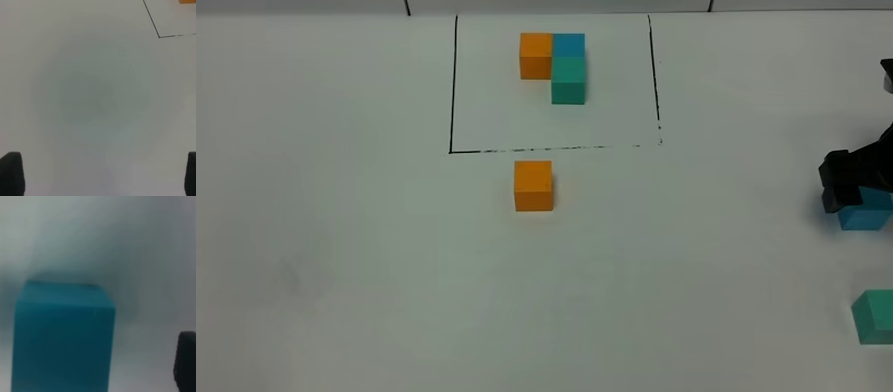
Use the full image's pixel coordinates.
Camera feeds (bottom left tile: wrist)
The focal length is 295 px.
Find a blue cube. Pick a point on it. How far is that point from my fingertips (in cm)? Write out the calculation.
Where the fingertips would meet: at (60, 349), depth ≈ 12.0 cm
Blue cube: at (62, 339), depth ≈ 11.5 cm
Ahead = object depth - fingertip depth = 11.5 - 12.0 = -0.5 cm
Right of the fingertips ≈ 0.1 cm
Down from the fingertips ≈ -0.5 cm
Total distance = √(ahead² + right² + down²) = √((-0.5)² + 0.1² + (-0.5)²) = 0.7 cm
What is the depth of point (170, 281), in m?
0.155
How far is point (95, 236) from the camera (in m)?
0.149
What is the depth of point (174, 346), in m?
0.162
